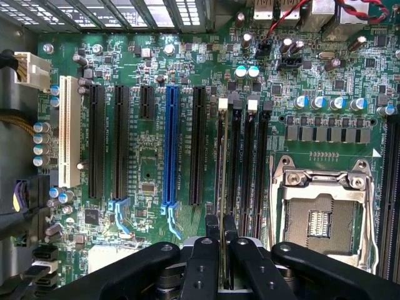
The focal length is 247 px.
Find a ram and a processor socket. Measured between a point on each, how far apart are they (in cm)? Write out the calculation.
Ram: pixel (222, 181), depth ~ 18.1 cm
Processor socket: pixel (322, 216), depth ~ 18.4 cm
Gap in the image plane ~ 8.0 cm
Depth gap = 18.4 - 18.1 = 0.3 cm
Total distance = sqrt(gap in the image plane**2 + depth gap**2) = sqrt(8.0**2 + 0.3**2) = 8.0 cm
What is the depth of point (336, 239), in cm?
18.4
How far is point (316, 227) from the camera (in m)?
0.185
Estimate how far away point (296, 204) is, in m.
0.185
